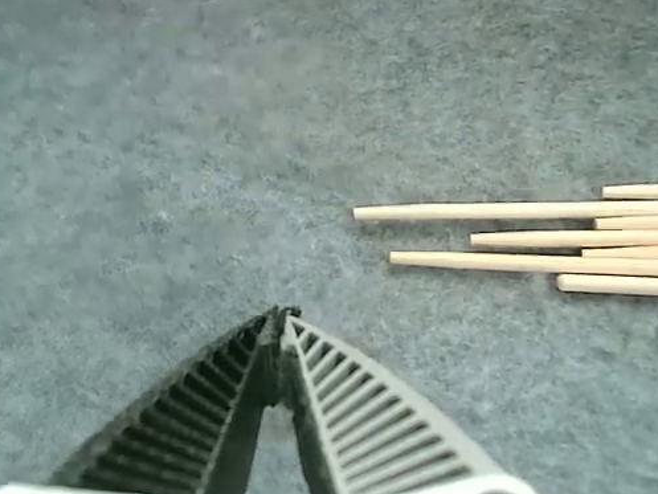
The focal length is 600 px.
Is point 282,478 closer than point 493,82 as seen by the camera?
Yes

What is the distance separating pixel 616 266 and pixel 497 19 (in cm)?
12.7

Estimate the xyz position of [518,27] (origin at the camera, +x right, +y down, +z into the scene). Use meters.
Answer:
(0.083, -0.097, 0.268)

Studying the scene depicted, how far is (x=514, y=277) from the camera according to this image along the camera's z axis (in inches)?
8.25

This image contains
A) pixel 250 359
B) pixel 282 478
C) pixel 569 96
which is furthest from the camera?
pixel 569 96

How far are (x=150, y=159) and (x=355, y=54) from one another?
0.330 ft

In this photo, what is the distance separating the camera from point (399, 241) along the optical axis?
0.217m

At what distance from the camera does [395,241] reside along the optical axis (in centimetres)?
21.7

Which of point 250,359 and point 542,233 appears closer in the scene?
point 250,359

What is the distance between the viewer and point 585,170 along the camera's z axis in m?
0.230

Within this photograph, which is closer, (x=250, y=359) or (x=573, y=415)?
(x=250, y=359)

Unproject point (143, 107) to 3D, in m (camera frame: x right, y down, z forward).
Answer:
(-0.081, -0.061, 0.255)

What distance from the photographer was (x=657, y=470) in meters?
0.179

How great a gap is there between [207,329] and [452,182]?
10.5 centimetres

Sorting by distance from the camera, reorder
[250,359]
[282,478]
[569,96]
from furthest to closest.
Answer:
[569,96]
[282,478]
[250,359]

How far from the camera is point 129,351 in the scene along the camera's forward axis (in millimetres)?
201

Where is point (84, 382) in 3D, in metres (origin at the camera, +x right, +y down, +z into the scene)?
(-0.081, 0.045, 0.197)

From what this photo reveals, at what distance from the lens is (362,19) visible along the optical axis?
0.902ft

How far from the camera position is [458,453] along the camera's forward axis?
3.56 inches

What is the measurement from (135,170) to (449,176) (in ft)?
0.408

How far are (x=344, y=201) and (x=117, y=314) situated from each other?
9.2cm

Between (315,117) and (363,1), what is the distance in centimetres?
7.3

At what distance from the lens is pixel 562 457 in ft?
0.592
